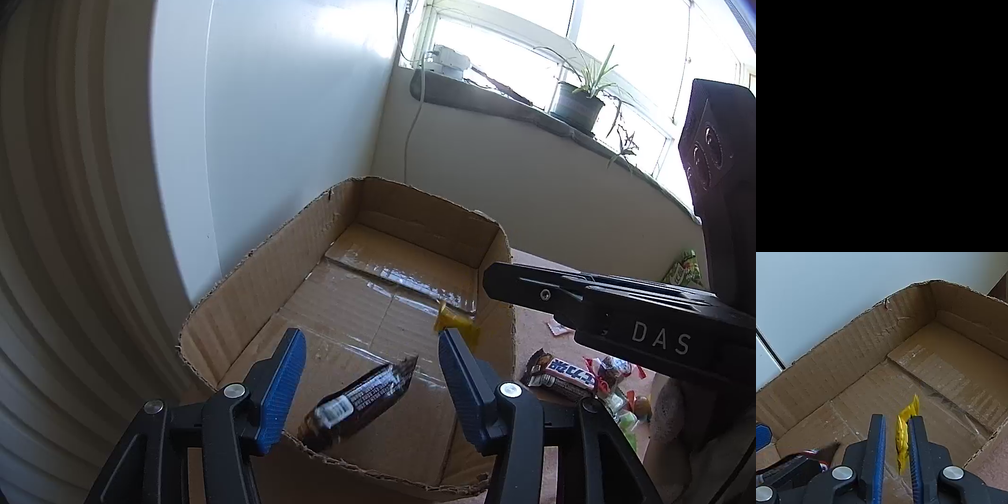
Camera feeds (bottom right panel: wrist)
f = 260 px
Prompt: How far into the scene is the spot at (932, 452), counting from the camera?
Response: about 0.092m

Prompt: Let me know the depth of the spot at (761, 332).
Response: about 0.221m

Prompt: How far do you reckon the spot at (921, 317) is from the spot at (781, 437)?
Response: about 0.209m

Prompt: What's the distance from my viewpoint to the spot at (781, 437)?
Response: about 0.256m

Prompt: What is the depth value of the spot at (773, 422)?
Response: about 0.244m

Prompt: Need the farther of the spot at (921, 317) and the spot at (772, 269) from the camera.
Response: the spot at (921, 317)

